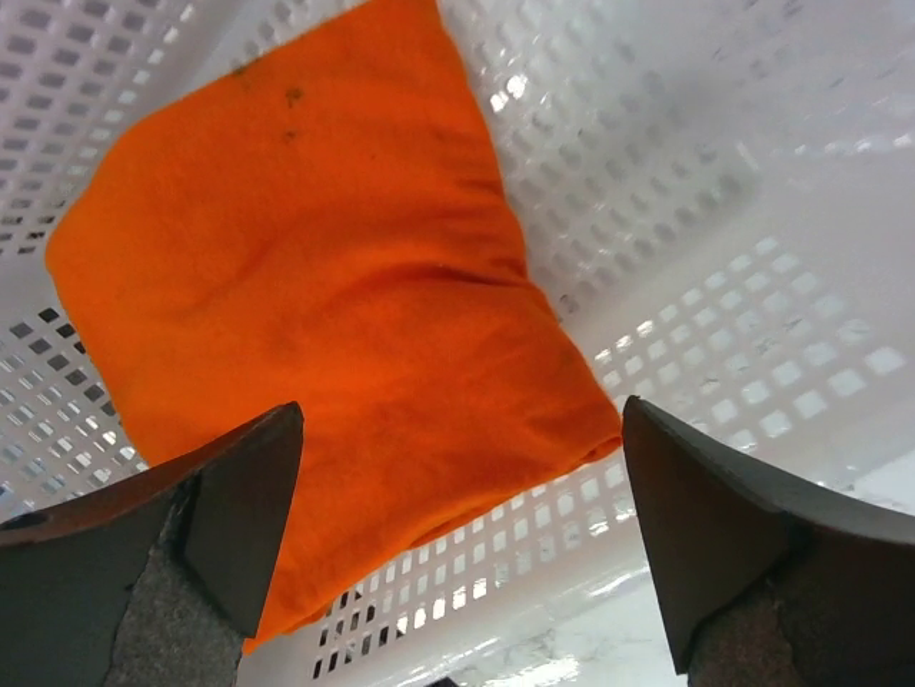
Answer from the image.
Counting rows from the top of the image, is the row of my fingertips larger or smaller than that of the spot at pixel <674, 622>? Smaller
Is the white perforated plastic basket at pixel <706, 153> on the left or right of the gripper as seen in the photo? Right
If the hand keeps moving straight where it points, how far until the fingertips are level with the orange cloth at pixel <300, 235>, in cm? 8.5 centimeters
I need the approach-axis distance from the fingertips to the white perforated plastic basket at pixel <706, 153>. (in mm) 110 millimeters
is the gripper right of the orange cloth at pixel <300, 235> Yep
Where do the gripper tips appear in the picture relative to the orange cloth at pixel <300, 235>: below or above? Below
